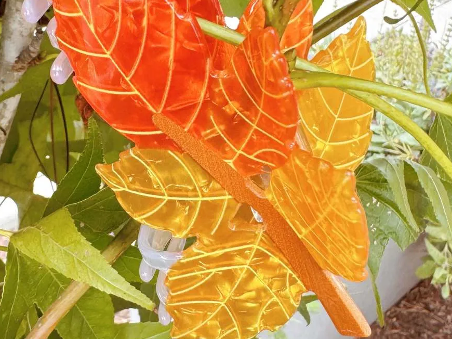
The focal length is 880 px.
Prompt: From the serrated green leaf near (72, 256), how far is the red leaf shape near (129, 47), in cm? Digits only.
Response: 5.5

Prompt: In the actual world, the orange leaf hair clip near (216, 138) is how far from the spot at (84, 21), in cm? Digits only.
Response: 4.0

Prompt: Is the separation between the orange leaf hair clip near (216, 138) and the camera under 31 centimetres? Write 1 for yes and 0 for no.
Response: 1

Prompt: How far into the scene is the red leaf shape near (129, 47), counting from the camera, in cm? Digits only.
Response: 19.4

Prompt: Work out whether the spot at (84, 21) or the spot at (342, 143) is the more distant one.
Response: spot at (342, 143)

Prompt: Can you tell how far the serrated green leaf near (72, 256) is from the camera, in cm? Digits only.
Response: 21.6

